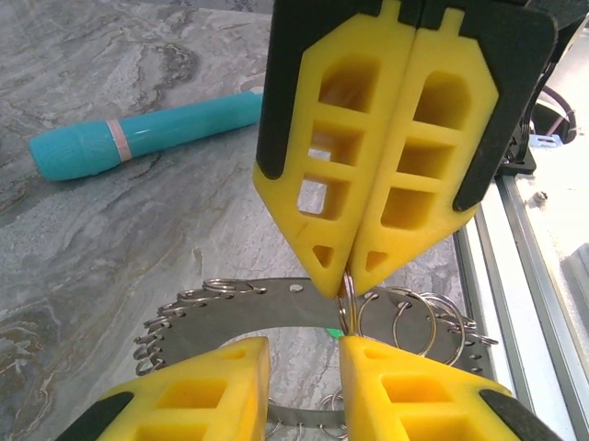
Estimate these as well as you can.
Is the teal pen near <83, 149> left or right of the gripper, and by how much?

18.1cm left

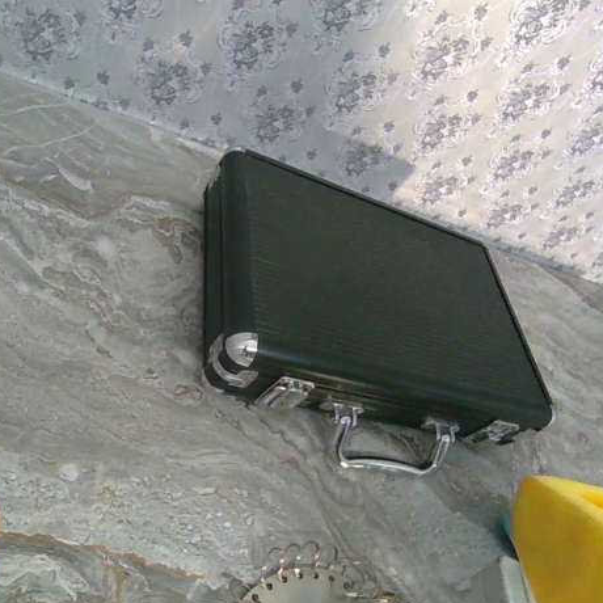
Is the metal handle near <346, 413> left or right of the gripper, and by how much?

6.9cm right

